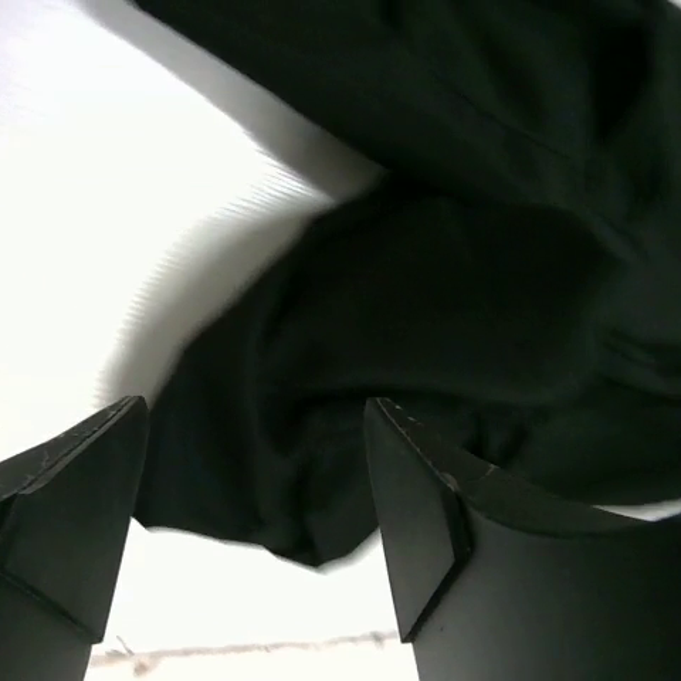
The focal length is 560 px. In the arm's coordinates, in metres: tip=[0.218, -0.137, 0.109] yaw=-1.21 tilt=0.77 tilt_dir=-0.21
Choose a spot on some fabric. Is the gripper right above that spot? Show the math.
Fabric: at (466, 256)
Going straight down, the gripper lands at: (160, 331)
Gap right in the image ≈ 0.131 m
Gap up in the image ≈ 0.028 m
Image right, in the arm's axes = (cos(yaw), sin(yaw)) = (cos(-1.21), sin(-1.21)) = (0.353, -0.936)
Image up, in the arm's axes = (-sin(yaw), cos(yaw)) = (0.936, 0.353)
Move = gap right × image right + gap up × image up = 0.131 × (0.353, -0.936) + 0.028 × (0.936, 0.353) = (0.072, -0.113) m
New position = tip + move = (0.218, -0.137) + (0.072, -0.113) = (0.290, -0.250) m
Length of the move = √(0.072² + (-0.113)²) = 0.134 m
Lined up (within 0.02 m)? 0.134 ≥ 0.02, so no
